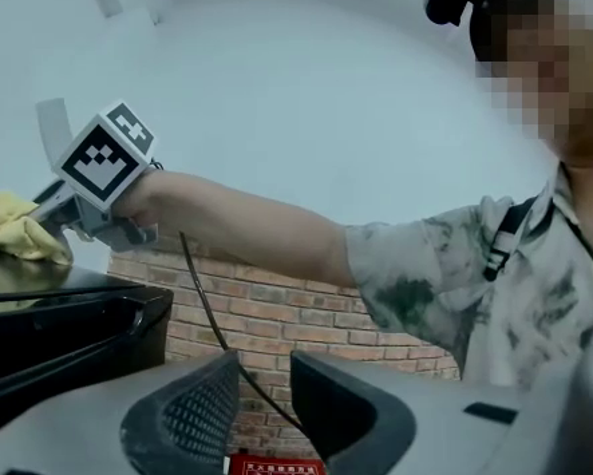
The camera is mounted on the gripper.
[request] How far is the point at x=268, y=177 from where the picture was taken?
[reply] Around 579 mm
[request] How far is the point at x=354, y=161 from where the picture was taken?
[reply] Around 656 mm
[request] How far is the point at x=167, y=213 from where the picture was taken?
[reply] Around 207 mm
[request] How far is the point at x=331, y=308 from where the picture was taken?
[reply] Around 718 mm
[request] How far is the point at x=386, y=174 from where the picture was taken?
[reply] Around 679 mm
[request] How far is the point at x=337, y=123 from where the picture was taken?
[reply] Around 666 mm
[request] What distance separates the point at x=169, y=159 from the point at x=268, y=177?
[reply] Around 307 mm
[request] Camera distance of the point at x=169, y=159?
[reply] Around 516 mm
